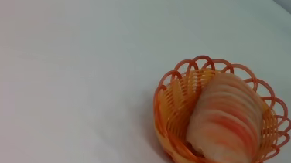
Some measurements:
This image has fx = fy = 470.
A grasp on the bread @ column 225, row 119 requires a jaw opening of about 7.1 centimeters.
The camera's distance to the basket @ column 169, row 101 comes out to 46.0 centimeters.
